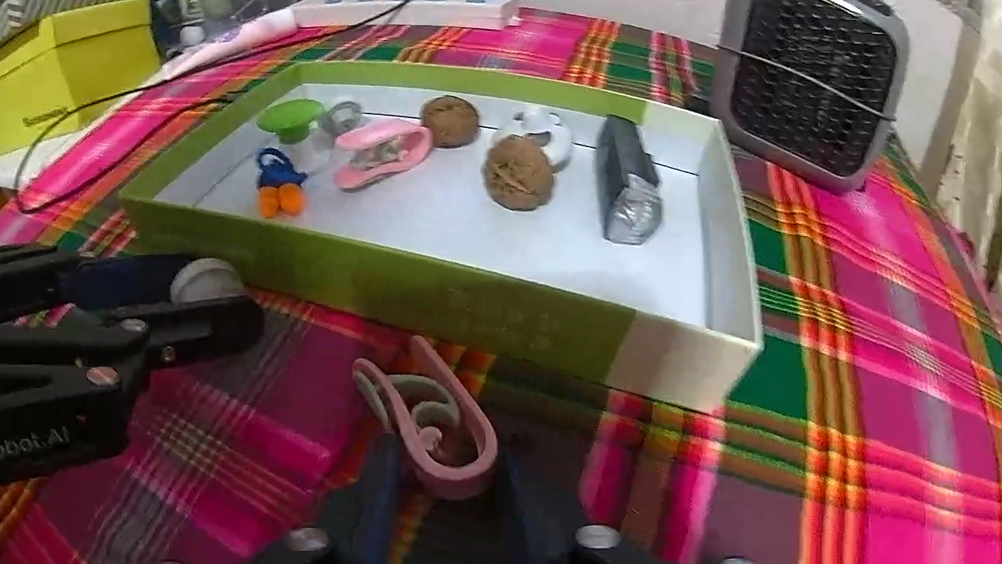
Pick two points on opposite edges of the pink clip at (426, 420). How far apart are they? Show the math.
Physical size ~ 2.1 cm
Edge pixels: (401, 438), (468, 393)
Size in the image = sqrt((468 - 401)**2 + (438 - 393)**2) = 81 px
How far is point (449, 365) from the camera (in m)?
0.145
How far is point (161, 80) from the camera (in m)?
0.367
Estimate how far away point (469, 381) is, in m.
0.141
